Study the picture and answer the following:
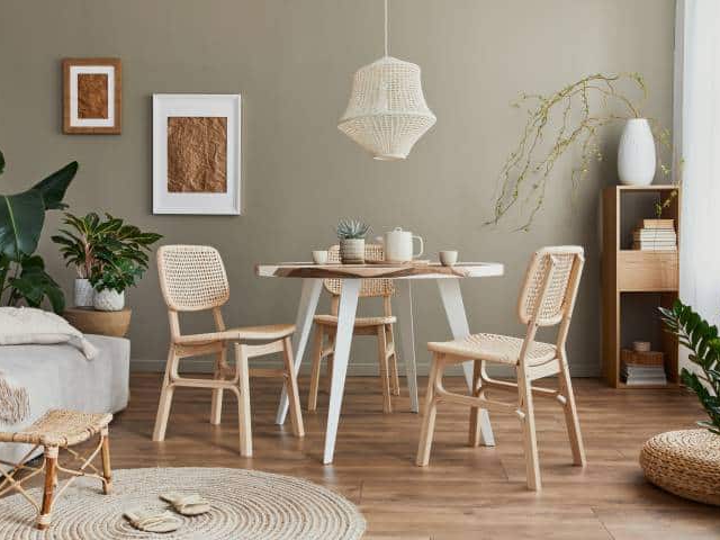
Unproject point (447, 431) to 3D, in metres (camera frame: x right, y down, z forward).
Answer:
(0.37, 0.69, 3.24)

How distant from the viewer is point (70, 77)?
4671 millimetres

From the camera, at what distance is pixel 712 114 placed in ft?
12.6

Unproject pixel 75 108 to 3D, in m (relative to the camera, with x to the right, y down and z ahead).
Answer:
(-1.76, -1.00, 4.69)

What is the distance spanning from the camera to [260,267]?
2961 mm

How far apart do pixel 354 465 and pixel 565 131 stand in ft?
8.92

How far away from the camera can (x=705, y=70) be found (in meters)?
3.95

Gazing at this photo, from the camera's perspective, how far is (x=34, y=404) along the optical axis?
8.80ft

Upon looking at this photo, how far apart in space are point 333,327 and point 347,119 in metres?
1.02

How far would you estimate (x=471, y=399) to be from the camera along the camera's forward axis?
2.60 metres

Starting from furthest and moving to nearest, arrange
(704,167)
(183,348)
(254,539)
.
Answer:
(704,167), (183,348), (254,539)

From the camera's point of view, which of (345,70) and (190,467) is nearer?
(190,467)

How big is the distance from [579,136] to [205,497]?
3.23m

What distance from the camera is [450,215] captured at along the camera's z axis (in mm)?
4626

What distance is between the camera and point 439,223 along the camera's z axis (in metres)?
4.63

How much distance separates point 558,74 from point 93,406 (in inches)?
126

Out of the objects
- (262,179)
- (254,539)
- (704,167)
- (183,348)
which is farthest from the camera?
(262,179)

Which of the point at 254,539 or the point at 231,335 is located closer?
the point at 254,539

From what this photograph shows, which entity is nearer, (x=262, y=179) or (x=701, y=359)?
(x=701, y=359)

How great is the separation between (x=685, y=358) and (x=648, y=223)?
2.52ft

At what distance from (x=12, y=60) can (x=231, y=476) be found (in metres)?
3.40

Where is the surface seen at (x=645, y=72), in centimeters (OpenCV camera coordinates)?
(171, -118, 452)

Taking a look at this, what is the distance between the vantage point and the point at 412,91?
3204 mm
